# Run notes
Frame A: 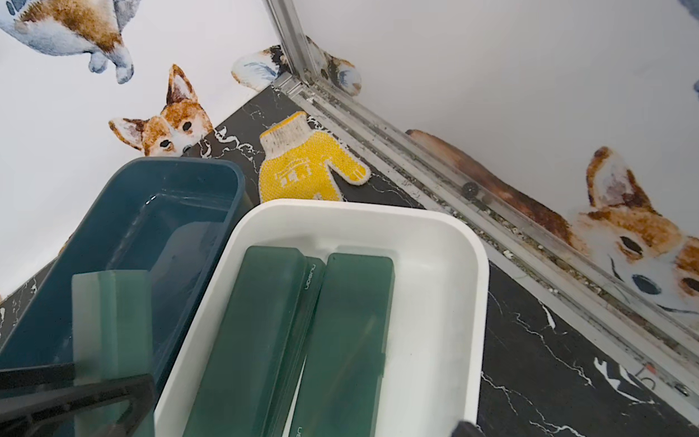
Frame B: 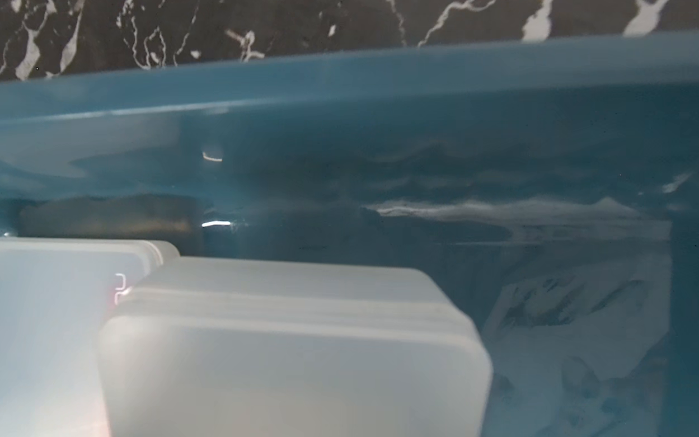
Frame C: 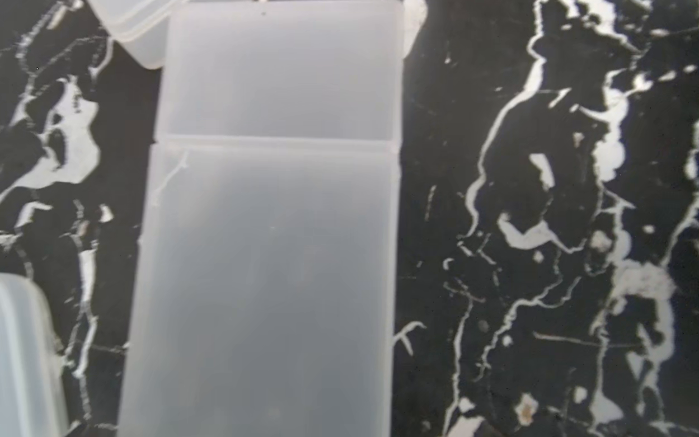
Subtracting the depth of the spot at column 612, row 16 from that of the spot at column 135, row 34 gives -3.3 cm.
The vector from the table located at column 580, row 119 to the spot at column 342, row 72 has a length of 8.2 cm.
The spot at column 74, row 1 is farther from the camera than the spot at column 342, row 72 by 2.5 cm.
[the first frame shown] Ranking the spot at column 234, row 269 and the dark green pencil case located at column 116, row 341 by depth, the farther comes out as the spot at column 234, row 269.
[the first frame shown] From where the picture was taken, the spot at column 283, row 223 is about 40.4 cm away.
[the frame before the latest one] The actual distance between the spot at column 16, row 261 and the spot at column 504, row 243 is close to 15.1 cm.
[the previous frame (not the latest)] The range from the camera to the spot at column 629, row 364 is 14.4 cm.
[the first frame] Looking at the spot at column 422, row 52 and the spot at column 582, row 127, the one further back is the spot at column 422, row 52.
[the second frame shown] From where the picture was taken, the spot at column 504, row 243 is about 13.3 cm away.
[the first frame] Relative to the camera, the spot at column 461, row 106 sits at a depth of 43.7 cm.
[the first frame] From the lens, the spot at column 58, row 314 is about 43.6 cm away.
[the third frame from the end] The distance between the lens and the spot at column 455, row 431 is 9.4 cm.
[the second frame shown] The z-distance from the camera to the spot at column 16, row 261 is 9.5 cm.
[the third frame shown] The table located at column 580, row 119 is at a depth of 13.8 cm.
